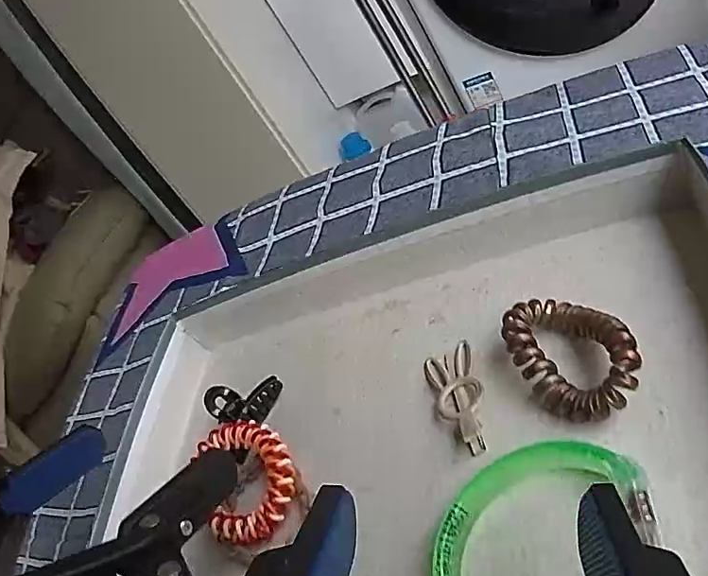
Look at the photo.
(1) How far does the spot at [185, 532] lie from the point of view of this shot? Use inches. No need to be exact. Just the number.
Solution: 6
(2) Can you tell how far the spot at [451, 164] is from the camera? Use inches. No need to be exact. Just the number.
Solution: 14
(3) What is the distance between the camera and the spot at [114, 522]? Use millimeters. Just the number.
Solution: 252
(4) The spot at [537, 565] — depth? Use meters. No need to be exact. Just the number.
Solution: 0.16
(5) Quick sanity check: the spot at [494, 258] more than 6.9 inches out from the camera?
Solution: Yes
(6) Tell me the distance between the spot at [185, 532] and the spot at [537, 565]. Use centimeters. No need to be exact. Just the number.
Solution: 11
